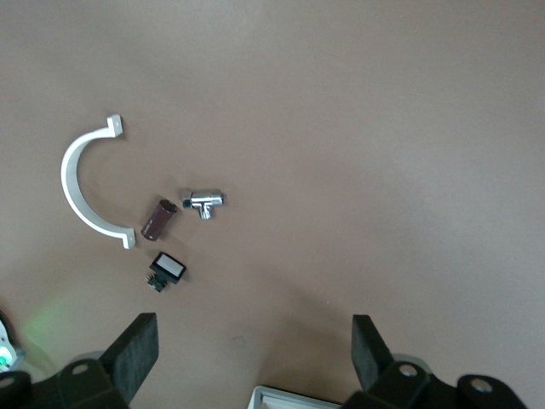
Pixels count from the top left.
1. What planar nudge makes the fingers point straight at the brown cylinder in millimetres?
left by 164 mm and up by 17 mm
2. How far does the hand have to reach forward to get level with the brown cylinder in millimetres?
327 mm
